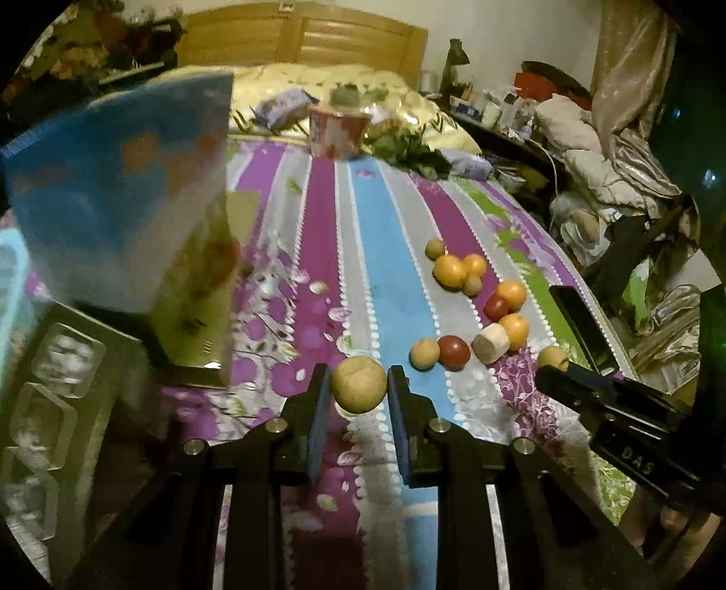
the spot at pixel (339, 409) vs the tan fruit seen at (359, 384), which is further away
The spot at pixel (339, 409).
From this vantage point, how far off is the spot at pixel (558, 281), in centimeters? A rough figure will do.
It's roughly 37 cm from the lens.
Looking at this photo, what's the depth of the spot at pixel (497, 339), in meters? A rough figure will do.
That's 0.24 m.
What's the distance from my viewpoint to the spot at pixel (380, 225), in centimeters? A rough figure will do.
36 cm, roughly.
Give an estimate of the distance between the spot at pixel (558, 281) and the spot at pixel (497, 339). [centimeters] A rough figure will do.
It comes to 24 cm.
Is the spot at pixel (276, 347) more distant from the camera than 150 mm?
Yes
